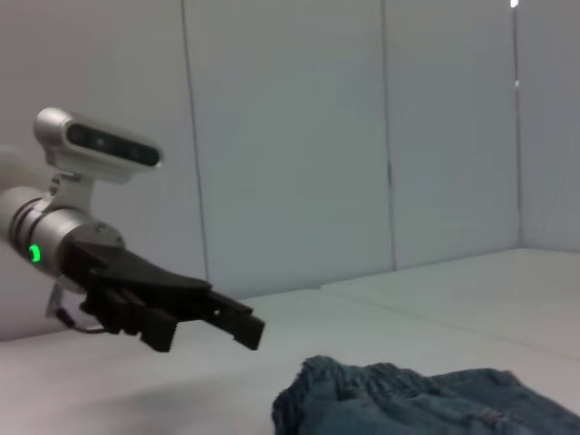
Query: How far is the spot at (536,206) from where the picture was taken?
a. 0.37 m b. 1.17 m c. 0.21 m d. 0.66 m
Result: b.
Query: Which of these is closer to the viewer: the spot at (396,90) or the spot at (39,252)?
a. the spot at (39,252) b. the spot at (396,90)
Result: a.
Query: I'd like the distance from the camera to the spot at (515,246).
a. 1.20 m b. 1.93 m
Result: a.
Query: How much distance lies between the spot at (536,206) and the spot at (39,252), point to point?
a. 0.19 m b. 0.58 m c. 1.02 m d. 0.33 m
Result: c.
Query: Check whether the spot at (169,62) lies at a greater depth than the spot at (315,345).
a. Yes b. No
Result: a.
